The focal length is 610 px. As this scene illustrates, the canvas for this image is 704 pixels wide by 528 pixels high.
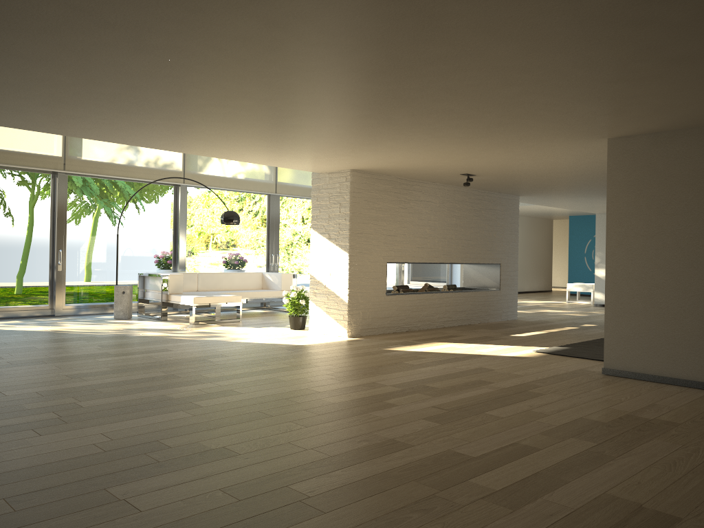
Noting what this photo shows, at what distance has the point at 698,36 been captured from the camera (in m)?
2.75

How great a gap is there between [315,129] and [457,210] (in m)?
4.04

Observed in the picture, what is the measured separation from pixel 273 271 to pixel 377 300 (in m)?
4.31

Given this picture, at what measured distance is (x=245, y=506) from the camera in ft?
7.40

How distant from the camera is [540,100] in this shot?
3879 millimetres

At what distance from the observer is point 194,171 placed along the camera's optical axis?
33.3 ft

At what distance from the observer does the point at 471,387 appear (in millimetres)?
4436

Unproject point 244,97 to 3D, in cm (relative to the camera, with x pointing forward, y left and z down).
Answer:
(395, 70, -103)

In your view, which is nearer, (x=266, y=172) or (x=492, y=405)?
(x=492, y=405)

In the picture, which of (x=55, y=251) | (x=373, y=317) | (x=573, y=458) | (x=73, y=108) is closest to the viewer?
(x=573, y=458)

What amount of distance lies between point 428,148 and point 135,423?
353 centimetres

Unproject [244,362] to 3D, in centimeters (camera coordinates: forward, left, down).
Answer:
(529, 93, 92)

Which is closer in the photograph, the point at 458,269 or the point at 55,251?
the point at 55,251

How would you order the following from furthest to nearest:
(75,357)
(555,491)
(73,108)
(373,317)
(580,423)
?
(373,317) > (75,357) > (73,108) > (580,423) > (555,491)

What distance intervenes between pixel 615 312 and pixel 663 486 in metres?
2.64

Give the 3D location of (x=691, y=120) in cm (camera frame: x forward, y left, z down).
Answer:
(436, -243, -97)

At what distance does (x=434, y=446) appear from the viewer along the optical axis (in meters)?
3.02

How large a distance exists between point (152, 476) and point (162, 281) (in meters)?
6.24

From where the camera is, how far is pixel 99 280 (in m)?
9.21

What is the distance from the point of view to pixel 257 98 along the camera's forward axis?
13.0 ft

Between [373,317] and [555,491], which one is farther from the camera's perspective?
[373,317]

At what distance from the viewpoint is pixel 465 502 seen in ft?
7.65

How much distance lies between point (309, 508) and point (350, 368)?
288 centimetres
